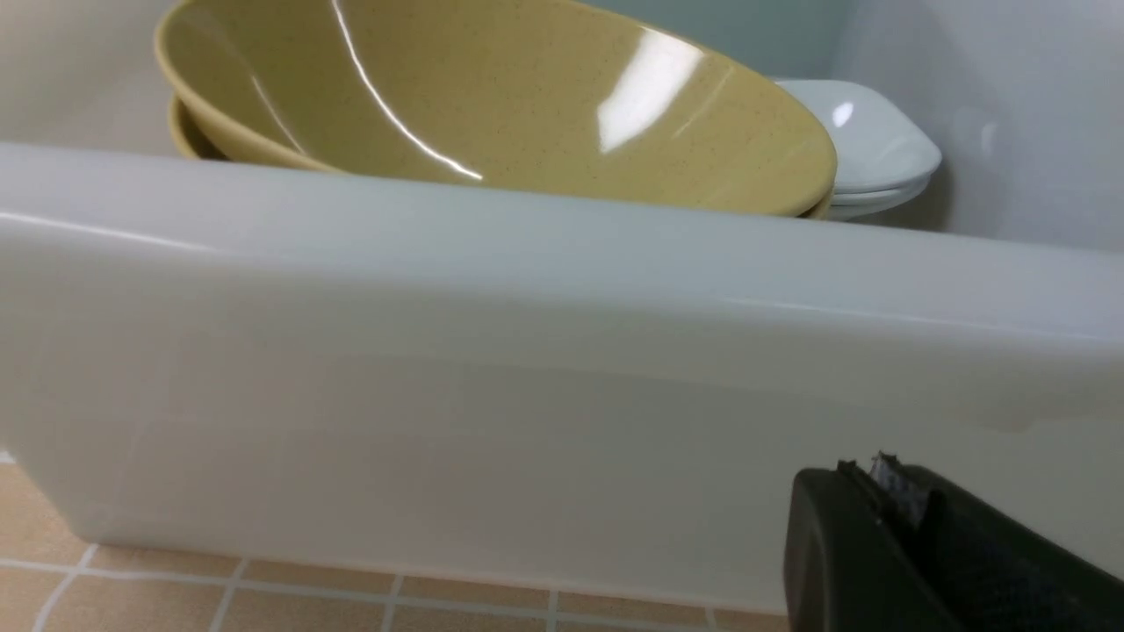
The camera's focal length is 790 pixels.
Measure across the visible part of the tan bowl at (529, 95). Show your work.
Real size ≈ 20.7 cm
Opposite edges: (158, 56), (817, 122)
Size in the image = √((817 - 158)² + (122 - 56)²) = 662 px
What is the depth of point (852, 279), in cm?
13.7
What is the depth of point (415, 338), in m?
0.146
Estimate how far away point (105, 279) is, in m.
0.141
